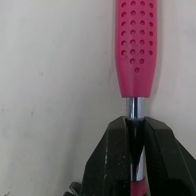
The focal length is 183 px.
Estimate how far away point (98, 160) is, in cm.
6.6
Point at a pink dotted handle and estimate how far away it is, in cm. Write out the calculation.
Pixel: (136, 42)
Opposite edges: (115, 46), (156, 46)
Span in pixels = 156 - 115 = 41 px
Actual span ≈ 2.1 cm
Distance from the camera = focal length * actual span / span in pixels = 183 * 2.1 / 41 = 9.4 cm
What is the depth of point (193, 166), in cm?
6.4
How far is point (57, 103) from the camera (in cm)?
10.6
